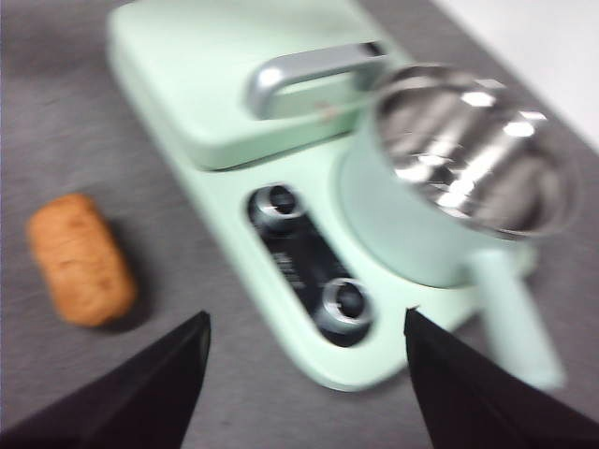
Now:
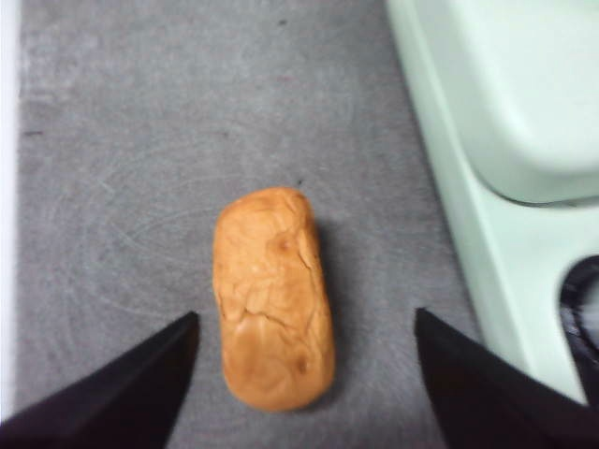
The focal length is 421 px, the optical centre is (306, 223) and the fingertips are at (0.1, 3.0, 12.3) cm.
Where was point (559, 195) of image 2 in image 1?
[237, 159]
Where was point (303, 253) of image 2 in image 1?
[90, 222]
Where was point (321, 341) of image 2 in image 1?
[115, 268]
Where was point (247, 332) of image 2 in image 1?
[64, 274]
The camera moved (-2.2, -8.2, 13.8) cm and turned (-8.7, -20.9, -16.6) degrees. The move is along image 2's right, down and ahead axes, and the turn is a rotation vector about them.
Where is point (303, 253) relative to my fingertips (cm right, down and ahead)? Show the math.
Match in image 1: (90, 222)
Lens distortion: small
With the camera's turn undone = (90, 222) rotated by (8.7, 20.9, 16.6) degrees = (273, 125)
Parallax in y = 125 − 253 = -128 px
Pixels from centre = 125 − 223 = -98 px
Depth = (focal length × move down − pixels from centre × move ahead) ÷ parallax = (421 × (-8.2) − (-98) × 13.8) ÷ (-128) = (-3452.2 − (-1352.4)) ÷ (-128) = -2099.8 ÷ (-128) = 16.4 cm
Right of the camera = (x − centre x) × depth ÷ focal length = (303 − 306) × 16.4 ÷ 421 = -0.1 cm
Down from the camera = (y − centre y) × depth ÷ focal length = (253 − 223) × 16.4 ÷ 421 = 1.2 cm
Offset = (right, down, depth) − fingertips = (-0.1, 1.2, 16.4) − (0.1, 3.0, 12.3) = (-0.2, -1.8, 4.1) cm
Between the fingers? no
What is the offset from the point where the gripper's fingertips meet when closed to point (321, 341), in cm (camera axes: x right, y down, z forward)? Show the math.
Match in image 1: (115, 268)
Lens distortion: small
With the camera's turn undone = (115, 268) rotated by (8.7, 20.9, 16.6) degrees = (283, 172)
Parallax in y = 172 − 341 = -169 px
Pixels from centre = 172 − 223 = -51 px
Depth = (focal length × move down − pixels from centre × move ahead) ÷ parallax = (421 × (-8.2) − (-51) × 13.8) ÷ (-169) = (-3452.2 − (-703.8)) ÷ (-169) = -2748.4 ÷ (-169) = 16.3 cm
Right of the camera = (x − centre x) × depth ÷ focal length = (321 − 306) × 16.3 ÷ 421 = 0.6 cm
Down from the camera = (y − centre y) × depth ÷ focal length = (341 − 223) × 16.3 ÷ 421 = 4.6 cm
Offset = (right, down, depth) − fingertips = (0.6, 4.6, 16.3) − (0.1, 3.0, 12.3) = (0.5, 1.6, 4.0) cm
Between the fingers? no
